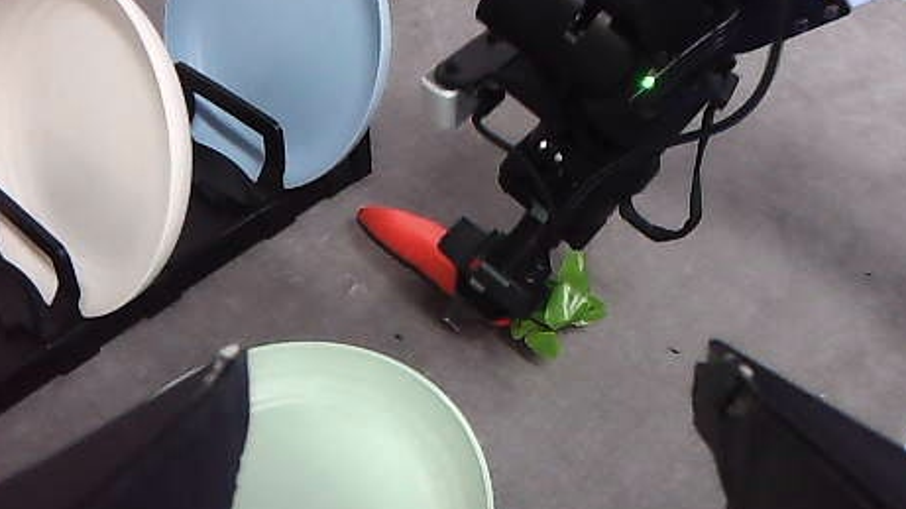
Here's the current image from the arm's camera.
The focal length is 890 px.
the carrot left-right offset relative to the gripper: 40 mm to the left
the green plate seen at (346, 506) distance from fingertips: 347 mm
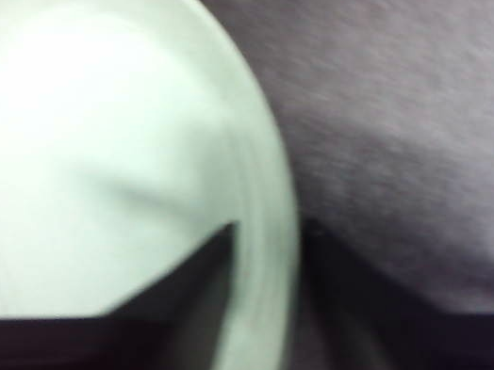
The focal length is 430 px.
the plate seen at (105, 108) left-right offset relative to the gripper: 61 mm to the left
